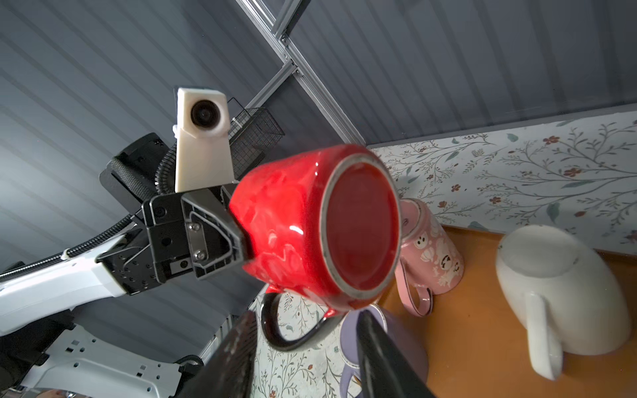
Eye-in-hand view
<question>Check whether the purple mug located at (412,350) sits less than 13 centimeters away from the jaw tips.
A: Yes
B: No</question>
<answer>B</answer>
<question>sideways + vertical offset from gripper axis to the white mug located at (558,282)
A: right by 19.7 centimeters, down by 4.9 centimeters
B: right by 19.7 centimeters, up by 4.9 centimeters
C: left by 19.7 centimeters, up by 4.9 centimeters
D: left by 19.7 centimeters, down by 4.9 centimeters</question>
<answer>A</answer>
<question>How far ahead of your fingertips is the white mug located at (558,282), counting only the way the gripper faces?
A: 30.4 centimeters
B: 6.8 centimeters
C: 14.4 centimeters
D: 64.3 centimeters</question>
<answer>B</answer>
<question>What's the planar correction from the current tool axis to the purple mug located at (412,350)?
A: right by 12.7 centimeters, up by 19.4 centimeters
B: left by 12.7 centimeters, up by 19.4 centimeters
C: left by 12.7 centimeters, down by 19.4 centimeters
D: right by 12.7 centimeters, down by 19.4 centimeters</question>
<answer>D</answer>
